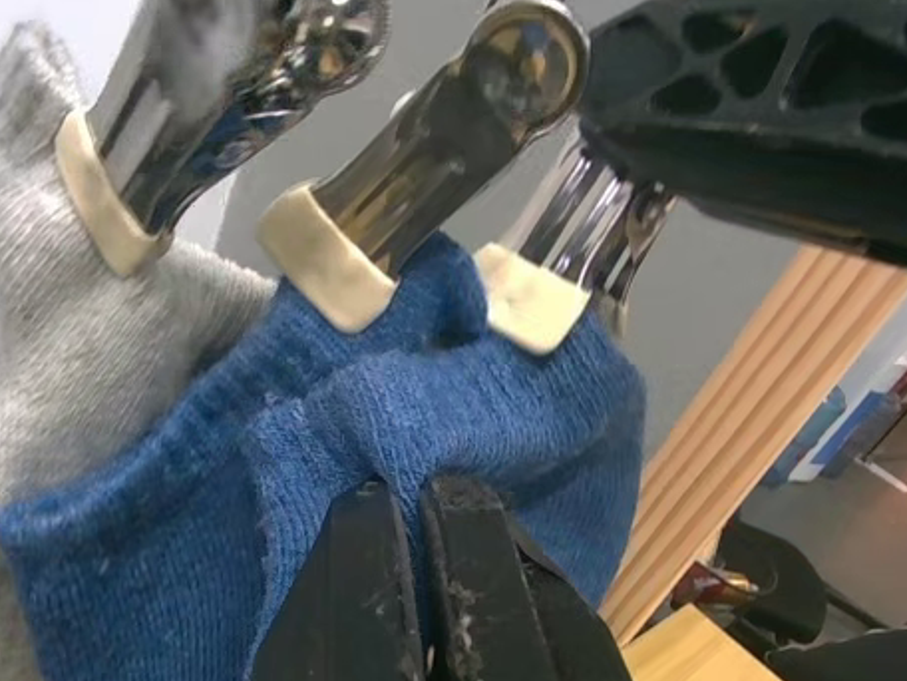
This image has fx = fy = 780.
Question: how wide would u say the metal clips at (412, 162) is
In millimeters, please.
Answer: 15 mm

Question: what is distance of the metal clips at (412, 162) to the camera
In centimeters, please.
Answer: 10.8 cm

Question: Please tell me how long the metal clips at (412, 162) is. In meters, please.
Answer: 0.039 m

